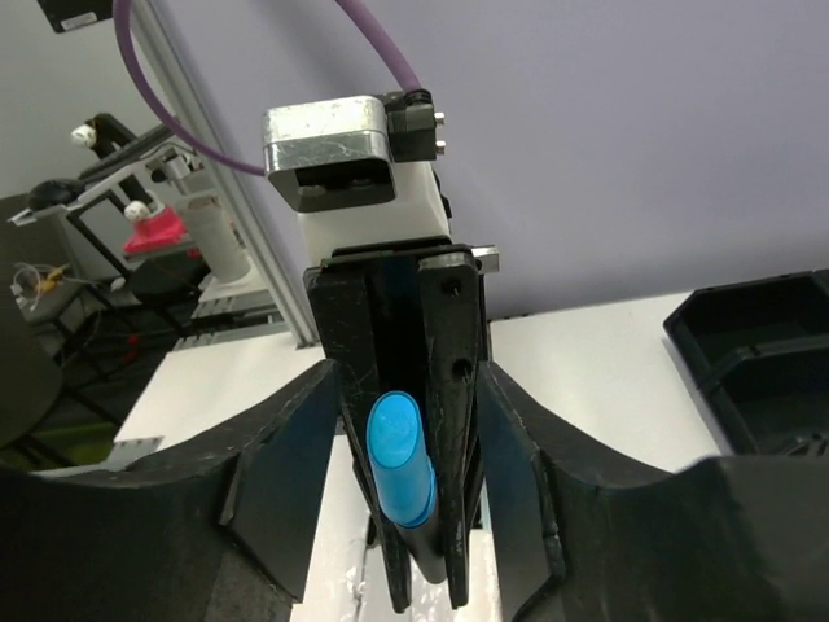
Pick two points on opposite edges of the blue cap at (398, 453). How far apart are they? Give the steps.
Real size ≈ 4.2 cm
Endpoints: (385, 394), (415, 526)
Size in pixels = √((415 - 385)² + (526 - 394)²) = 135 px
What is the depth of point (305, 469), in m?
0.110
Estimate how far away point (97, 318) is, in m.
2.696
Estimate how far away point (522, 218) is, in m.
0.754
